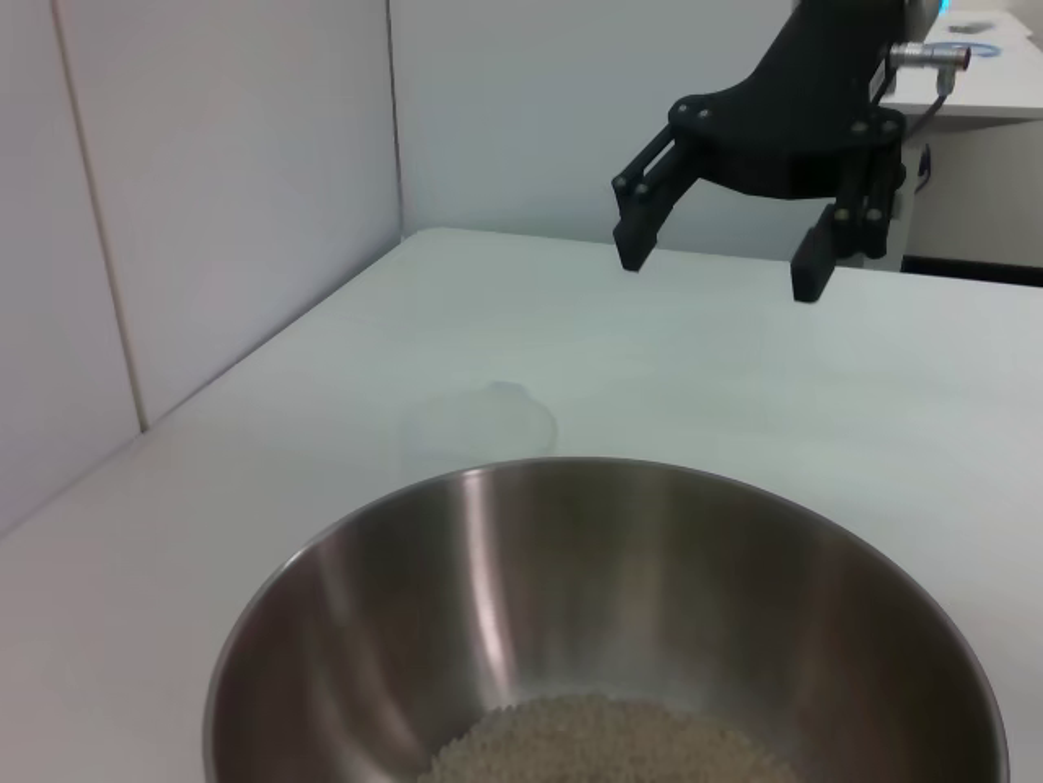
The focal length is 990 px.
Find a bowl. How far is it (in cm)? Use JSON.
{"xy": [489, 622], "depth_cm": 38.4}
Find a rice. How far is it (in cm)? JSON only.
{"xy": [605, 743], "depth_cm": 37.1}
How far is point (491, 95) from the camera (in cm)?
85.6
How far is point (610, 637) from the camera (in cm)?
39.0
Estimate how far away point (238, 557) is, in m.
0.483
